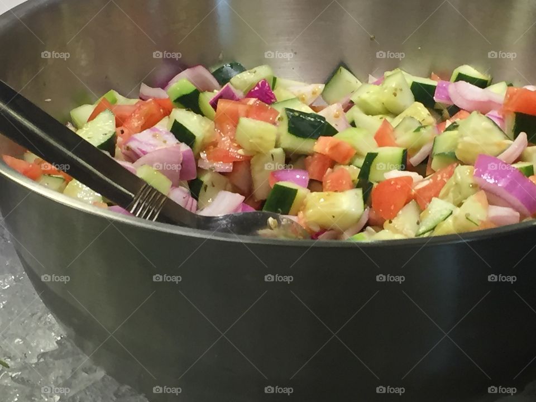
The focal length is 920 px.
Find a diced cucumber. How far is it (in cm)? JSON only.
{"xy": [302, 130], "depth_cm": 42.1}
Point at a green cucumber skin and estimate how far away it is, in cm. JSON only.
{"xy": [228, 72], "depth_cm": 46.4}
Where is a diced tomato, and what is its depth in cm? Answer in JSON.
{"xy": [432, 186], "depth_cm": 39.4}
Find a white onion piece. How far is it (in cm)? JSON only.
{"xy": [223, 204], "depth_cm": 39.8}
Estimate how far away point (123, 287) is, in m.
0.325
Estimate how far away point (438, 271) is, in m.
0.307
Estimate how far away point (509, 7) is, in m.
0.441
